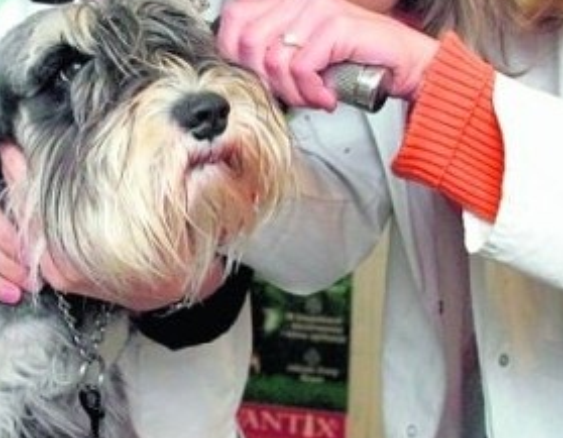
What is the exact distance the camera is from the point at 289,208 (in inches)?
51.8

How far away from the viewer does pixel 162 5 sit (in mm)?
1139

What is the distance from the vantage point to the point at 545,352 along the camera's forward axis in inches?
48.7

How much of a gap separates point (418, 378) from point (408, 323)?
62mm

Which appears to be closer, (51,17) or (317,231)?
(51,17)

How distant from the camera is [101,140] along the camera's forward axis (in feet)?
3.43

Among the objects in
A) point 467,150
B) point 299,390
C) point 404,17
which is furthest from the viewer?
point 299,390

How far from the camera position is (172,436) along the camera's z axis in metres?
1.42

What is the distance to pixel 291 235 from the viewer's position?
1.35 meters

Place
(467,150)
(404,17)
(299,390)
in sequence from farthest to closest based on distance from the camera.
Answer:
(299,390), (404,17), (467,150)

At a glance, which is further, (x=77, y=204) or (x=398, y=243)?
(x=398, y=243)

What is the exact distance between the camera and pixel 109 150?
104cm

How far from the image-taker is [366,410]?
380cm

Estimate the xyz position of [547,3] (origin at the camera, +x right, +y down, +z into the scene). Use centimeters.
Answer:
(24, -20, 111)

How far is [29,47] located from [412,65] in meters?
0.34

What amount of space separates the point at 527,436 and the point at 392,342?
229 millimetres

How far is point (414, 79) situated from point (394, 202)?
1.10 ft

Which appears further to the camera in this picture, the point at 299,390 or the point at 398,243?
the point at 299,390

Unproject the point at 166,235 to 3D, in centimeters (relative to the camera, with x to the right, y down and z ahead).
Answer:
(-10, 1, 107)

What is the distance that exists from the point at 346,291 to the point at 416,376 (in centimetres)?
218

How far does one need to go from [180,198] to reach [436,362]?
45cm

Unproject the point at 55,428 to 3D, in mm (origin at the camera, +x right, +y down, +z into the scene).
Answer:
(-227, 210, 1245)

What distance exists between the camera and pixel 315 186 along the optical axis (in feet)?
4.47
